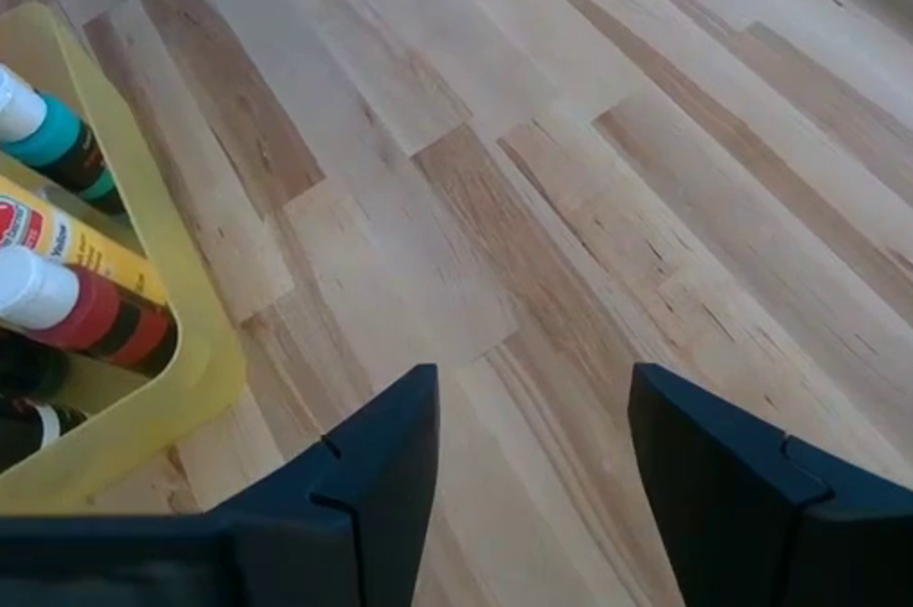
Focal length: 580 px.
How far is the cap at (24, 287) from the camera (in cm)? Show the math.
Physical size ≈ 2.5 cm
Edges: (13, 322), (36, 256)
Size in the image = sqrt((36 - 13)^2 + (322 - 256)^2) = 70 px
Distance from the camera = focal length * physical size / size in the image = 580 * 2.5 / 70 = 20.7 cm
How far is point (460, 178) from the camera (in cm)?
31.3
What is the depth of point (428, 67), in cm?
34.6
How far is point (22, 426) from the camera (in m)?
0.239
